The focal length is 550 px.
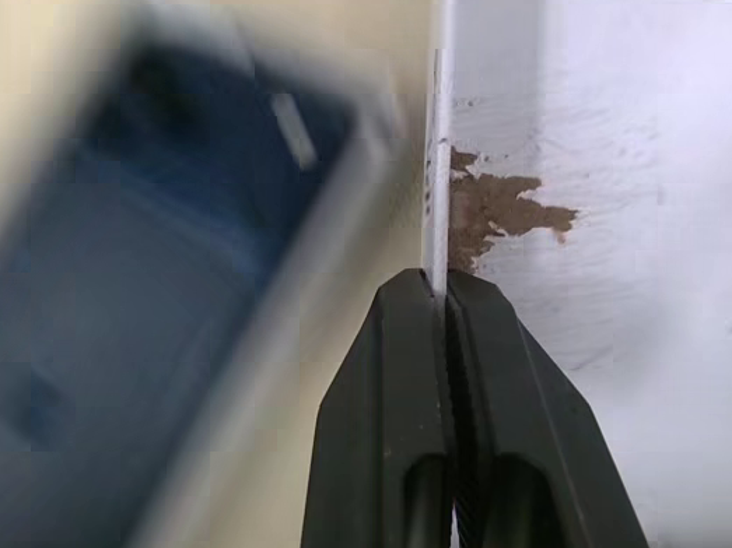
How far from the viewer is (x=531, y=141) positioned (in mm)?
110

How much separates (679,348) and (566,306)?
0.084ft

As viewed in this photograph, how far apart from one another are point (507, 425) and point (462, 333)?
15 millimetres

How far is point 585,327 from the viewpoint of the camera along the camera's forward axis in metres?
0.109

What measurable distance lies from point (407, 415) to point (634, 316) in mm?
69

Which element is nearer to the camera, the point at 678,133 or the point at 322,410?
the point at 322,410

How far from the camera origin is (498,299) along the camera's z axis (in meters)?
0.079

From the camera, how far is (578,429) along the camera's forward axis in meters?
0.063

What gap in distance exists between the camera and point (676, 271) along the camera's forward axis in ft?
0.360

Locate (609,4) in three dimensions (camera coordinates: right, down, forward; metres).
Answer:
(0.051, -0.057, 0.112)

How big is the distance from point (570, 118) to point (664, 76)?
23mm

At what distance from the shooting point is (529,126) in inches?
4.36

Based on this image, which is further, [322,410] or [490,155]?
[490,155]

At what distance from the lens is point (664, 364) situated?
11.0 cm

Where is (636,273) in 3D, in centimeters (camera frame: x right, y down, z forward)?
(5.4, 0.0, 10.9)

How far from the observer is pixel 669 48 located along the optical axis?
112mm

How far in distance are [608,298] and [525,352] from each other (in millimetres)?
49

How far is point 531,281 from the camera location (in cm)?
10.9

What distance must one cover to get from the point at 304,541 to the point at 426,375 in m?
0.022

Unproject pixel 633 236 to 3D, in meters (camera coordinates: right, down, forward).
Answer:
(0.054, -0.007, 0.109)

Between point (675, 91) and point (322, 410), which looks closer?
point (322, 410)
